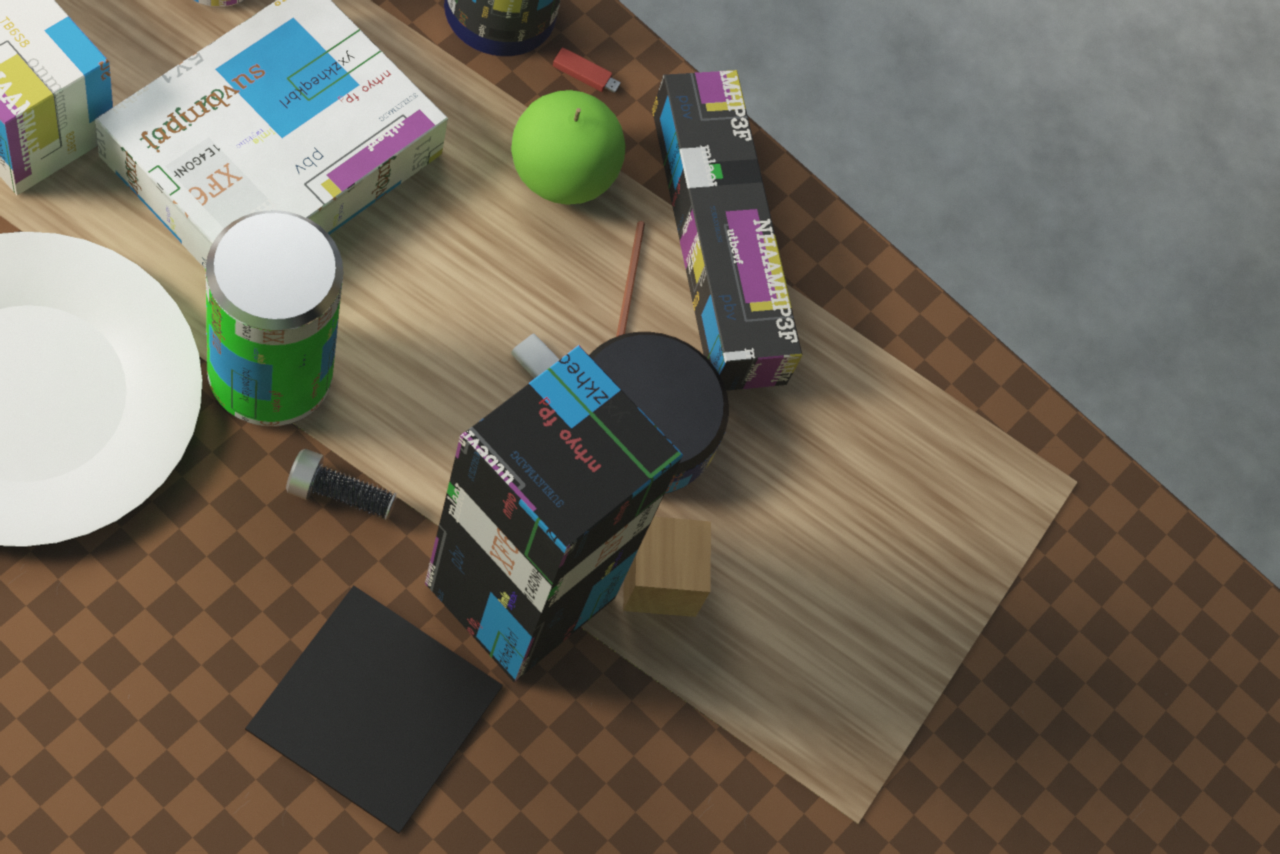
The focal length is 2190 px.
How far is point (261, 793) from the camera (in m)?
1.080
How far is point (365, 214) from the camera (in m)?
1.221
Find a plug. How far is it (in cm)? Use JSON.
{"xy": [585, 71], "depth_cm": 127.8}
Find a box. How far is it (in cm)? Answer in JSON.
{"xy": [547, 511], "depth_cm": 95.8}
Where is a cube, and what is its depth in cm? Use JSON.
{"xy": [670, 569], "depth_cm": 112.2}
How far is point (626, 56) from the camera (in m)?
1.295
